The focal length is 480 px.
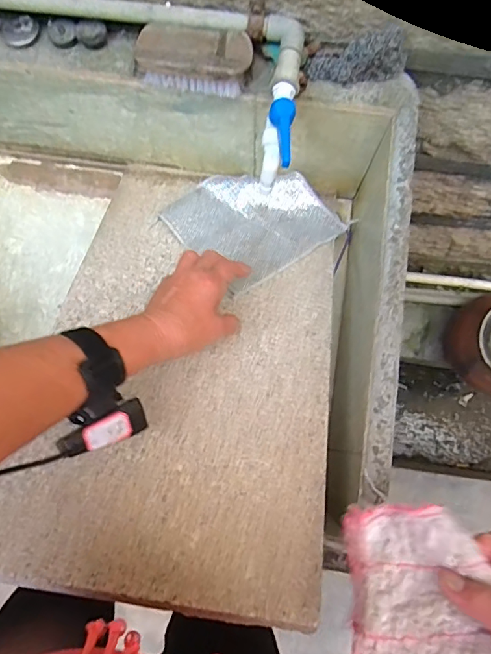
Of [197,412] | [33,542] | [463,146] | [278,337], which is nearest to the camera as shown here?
[33,542]

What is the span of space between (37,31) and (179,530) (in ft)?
1.92

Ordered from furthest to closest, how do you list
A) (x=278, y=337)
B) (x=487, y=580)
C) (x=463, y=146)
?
1. (x=463, y=146)
2. (x=278, y=337)
3. (x=487, y=580)

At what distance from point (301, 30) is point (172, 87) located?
0.15 meters

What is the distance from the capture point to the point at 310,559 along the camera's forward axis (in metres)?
0.41

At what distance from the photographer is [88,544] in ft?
1.35

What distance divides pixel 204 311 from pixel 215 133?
30.2 centimetres

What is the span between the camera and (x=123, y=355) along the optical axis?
38.1 centimetres

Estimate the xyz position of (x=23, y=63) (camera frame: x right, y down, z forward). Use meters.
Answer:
(-0.264, -0.313, 0.570)

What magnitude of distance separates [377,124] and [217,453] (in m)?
0.42

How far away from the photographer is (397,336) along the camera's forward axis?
48.8 centimetres

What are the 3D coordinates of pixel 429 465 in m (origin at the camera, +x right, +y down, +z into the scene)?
(0.523, 0.394, 1.361)

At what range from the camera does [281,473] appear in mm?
454

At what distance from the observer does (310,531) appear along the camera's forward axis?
0.42m

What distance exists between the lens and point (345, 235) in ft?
2.32

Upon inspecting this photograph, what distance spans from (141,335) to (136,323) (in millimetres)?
16

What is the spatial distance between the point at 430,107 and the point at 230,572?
616mm

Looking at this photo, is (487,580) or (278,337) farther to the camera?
(278,337)

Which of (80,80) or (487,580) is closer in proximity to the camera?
(487,580)

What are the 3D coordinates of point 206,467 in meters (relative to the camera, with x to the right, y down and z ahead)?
(-0.037, 0.133, 0.454)

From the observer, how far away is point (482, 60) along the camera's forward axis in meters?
0.55

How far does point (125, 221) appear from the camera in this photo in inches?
25.40

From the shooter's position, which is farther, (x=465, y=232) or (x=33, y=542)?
(x=465, y=232)
